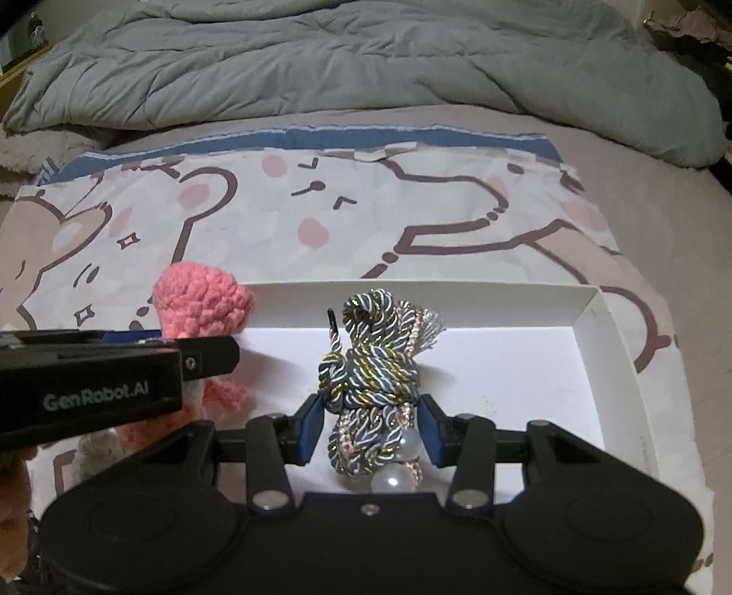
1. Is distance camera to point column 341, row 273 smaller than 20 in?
yes
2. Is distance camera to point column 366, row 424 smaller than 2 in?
no
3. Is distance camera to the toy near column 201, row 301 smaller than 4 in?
no
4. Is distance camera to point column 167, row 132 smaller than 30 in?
yes
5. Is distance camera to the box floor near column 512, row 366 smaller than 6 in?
no
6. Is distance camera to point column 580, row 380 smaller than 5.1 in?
no
